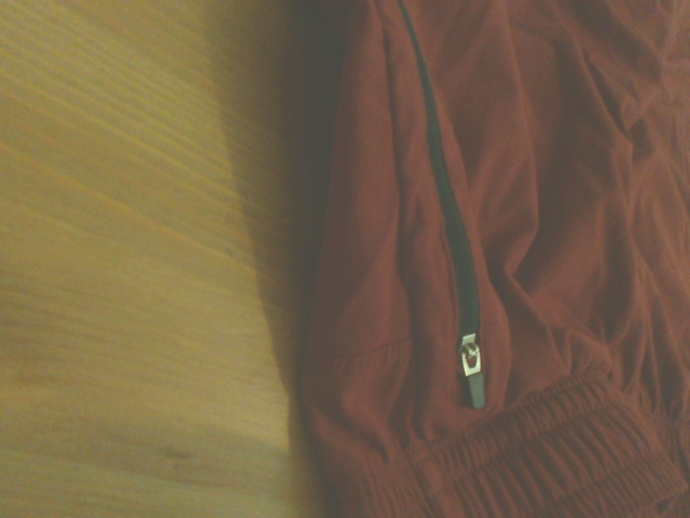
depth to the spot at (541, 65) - 26 cm
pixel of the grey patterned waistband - not in frame
